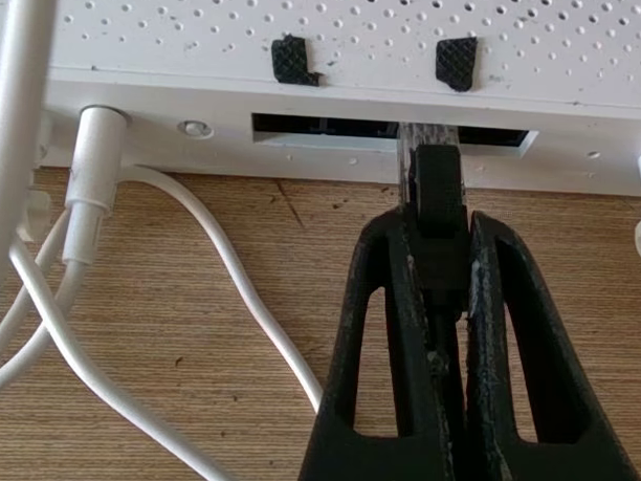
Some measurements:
Can you tell how far the spot at pixel [348, 3] is from the camera? Answer in centimeters. A rough figure will do.
Answer:
14 centimetres
Estimate depth: the spot at pixel [83, 26]. Answer in centimeters. A rough figure will do.
Answer:
13 centimetres
Estimate depth: the spot at pixel [194, 161]. Answer in centimeters. A rough figure will do.
Answer:
15 centimetres
